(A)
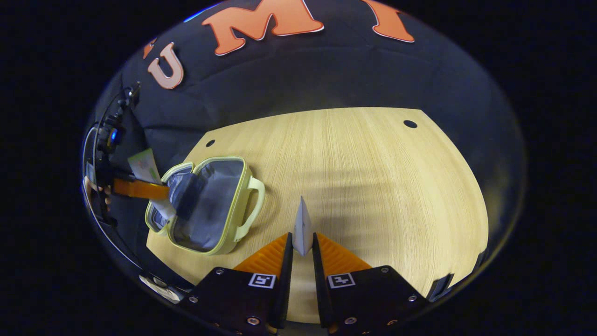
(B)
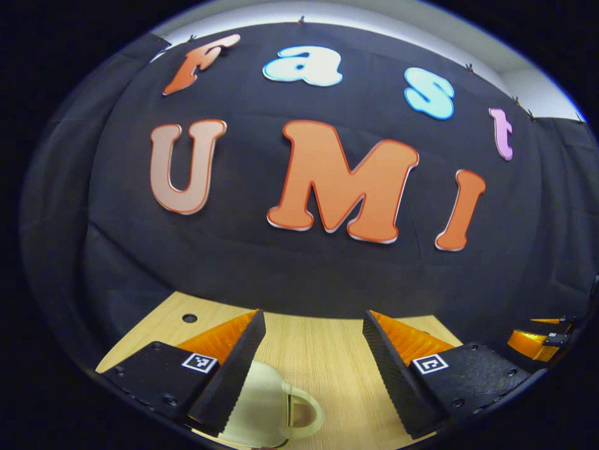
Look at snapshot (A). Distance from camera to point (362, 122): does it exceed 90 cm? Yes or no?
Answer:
No.
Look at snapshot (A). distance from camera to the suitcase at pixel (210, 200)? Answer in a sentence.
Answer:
From where the picture was taken, the suitcase at pixel (210, 200) is about 37.7 cm away.
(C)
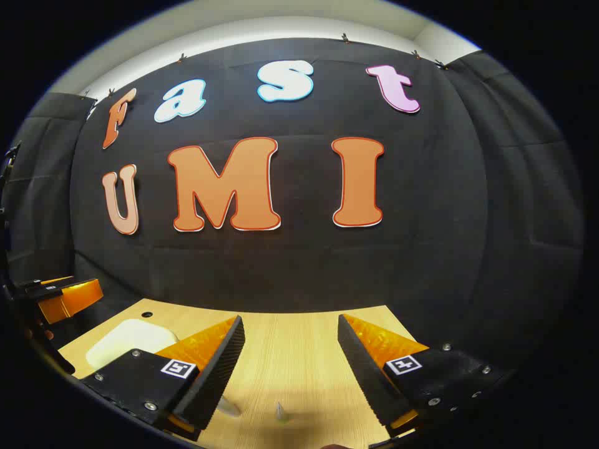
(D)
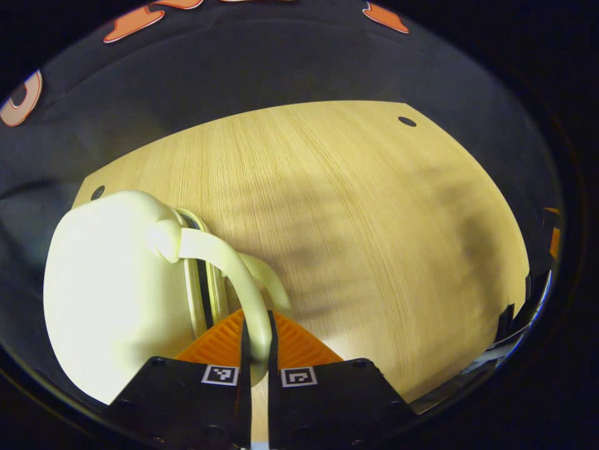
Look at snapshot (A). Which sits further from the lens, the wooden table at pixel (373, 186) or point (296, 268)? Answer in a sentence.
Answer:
Measured from the camera, the farther of point (296, 268) and the wooden table at pixel (373, 186) is the wooden table at pixel (373, 186).
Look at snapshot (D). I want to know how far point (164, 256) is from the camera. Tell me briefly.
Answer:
Point (164, 256) sits 13.0 cm from the camera.
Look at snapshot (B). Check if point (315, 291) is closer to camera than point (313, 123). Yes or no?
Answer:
No.
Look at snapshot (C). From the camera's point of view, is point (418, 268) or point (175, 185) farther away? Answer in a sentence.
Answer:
From the camera's viewpoint, the farther of point (175, 185) and point (418, 268) is point (418, 268).
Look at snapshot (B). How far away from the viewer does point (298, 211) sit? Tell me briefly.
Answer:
The distance from the camera to point (298, 211) is 47.7 cm.
